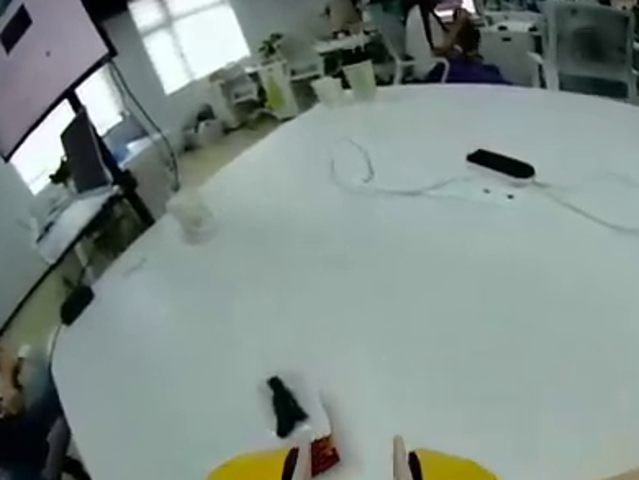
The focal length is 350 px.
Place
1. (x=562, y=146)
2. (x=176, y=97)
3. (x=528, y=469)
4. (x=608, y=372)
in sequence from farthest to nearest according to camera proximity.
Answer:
(x=176, y=97) → (x=562, y=146) → (x=608, y=372) → (x=528, y=469)

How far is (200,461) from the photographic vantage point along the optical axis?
0.268 metres

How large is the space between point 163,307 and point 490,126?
676 mm

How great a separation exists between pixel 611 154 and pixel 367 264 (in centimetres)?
47.9

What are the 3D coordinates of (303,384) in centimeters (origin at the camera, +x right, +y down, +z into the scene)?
(-1.4, 11.4, 25.8)

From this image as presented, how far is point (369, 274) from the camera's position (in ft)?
1.284

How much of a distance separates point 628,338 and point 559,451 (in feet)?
0.430

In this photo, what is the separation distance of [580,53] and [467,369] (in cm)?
182.3

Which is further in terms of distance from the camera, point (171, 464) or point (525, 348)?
point (171, 464)

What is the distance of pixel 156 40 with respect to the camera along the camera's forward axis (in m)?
3.906

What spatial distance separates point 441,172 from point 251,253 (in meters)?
0.318

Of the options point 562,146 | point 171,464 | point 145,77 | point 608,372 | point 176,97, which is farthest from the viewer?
point 176,97

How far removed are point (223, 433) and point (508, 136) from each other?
25.37 inches

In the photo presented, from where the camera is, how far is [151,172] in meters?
2.117

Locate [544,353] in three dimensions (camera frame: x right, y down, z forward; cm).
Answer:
(19.2, 9.2, 23.9)

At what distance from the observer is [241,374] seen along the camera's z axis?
1.109 ft

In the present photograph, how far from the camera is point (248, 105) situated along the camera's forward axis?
4.424 meters

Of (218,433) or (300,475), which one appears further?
(218,433)

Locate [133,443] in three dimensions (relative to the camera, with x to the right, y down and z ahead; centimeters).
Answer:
(-22.2, 22.0, 30.6)

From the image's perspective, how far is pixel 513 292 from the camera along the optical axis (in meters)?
0.301

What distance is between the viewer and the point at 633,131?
1.536 ft

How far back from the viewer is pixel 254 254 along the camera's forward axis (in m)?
0.506
